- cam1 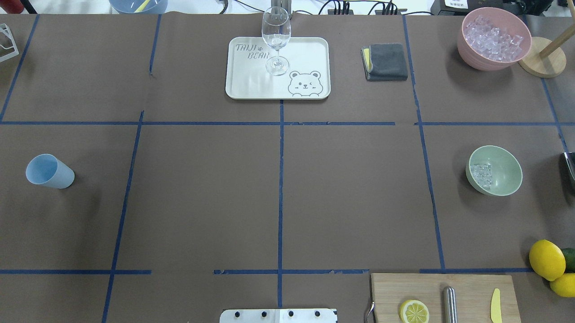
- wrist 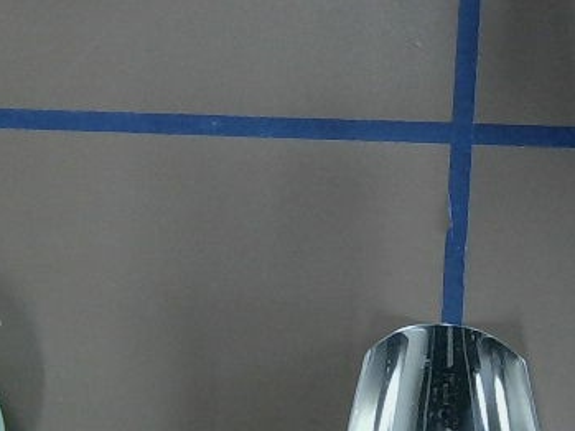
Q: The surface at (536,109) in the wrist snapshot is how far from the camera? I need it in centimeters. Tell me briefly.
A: Looks like 34.9 cm.
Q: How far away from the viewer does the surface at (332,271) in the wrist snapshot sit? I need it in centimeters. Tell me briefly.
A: Roughly 36.0 cm from the viewpoint.
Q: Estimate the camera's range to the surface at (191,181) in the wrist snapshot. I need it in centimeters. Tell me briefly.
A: Depth: 37.8 cm.
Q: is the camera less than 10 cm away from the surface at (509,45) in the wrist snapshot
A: no
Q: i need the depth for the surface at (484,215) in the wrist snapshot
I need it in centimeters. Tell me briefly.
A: It's roughly 34.8 cm from the lens.
